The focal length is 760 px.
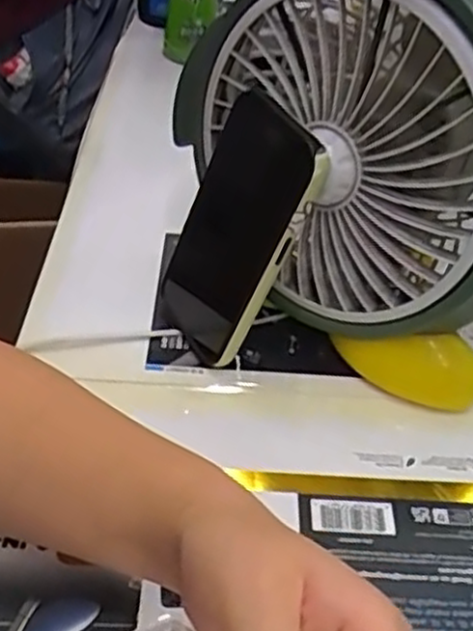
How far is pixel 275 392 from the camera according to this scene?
456mm

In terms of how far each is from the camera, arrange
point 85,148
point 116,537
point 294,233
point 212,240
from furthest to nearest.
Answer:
point 85,148, point 212,240, point 294,233, point 116,537

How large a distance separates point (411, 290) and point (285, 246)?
2.87 inches

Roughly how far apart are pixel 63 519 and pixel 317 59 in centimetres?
26.4

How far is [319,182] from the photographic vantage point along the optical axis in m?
0.384

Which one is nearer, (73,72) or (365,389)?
(365,389)

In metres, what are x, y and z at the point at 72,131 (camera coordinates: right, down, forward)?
(-0.259, -0.288, 1.213)

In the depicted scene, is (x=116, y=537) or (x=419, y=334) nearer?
(x=116, y=537)

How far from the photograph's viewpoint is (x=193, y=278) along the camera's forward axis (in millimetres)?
577

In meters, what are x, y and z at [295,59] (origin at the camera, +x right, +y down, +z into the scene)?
(0.031, -0.135, 0.415)

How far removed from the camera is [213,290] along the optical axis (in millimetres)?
571

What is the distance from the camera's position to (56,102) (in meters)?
1.190

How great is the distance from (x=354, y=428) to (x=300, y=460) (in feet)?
0.124

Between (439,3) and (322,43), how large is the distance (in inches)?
2.60

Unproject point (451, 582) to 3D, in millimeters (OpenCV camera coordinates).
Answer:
(104, 130, 366)

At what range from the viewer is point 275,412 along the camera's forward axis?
446mm

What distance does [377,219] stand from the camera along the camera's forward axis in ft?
1.340

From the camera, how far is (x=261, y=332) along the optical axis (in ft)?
1.634

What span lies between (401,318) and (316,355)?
0.067 m

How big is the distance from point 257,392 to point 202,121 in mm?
169

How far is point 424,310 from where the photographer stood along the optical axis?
0.421m

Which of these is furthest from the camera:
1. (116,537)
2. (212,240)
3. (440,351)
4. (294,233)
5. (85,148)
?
(85,148)

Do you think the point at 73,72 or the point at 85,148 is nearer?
the point at 85,148
